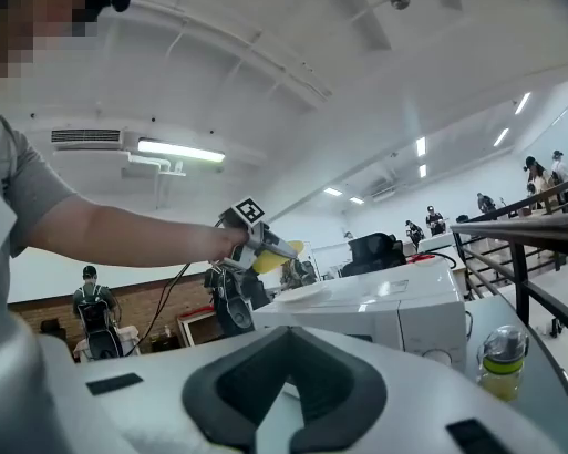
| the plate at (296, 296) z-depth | 0.37 m |
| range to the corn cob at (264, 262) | 0.38 m |
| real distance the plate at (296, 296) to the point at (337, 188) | 4.95 m |
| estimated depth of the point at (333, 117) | 2.29 m |
